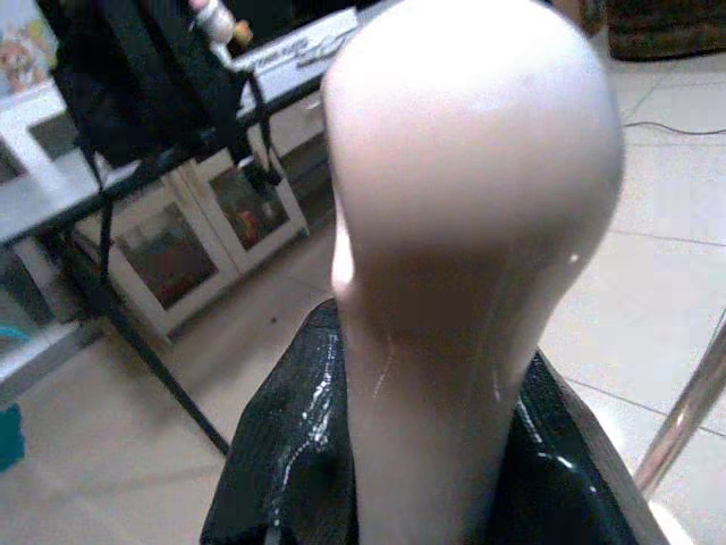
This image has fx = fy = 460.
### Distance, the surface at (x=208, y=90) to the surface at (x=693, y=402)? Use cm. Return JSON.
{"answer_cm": 67.2}

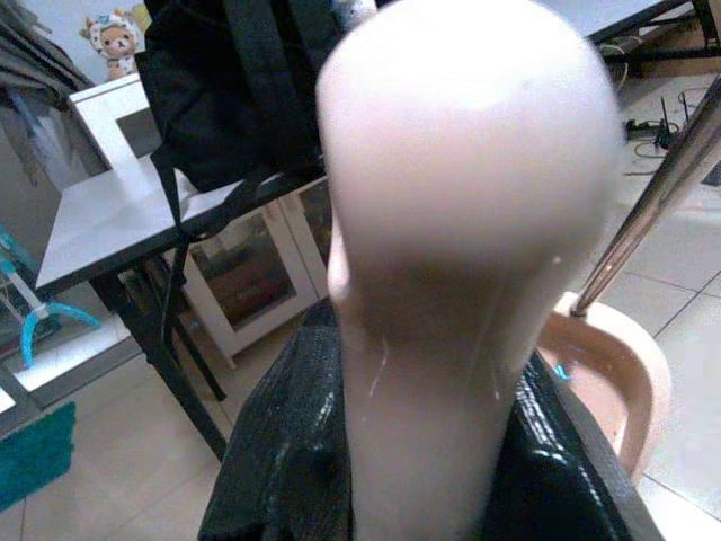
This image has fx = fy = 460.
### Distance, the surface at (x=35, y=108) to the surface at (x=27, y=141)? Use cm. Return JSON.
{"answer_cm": 8.9}

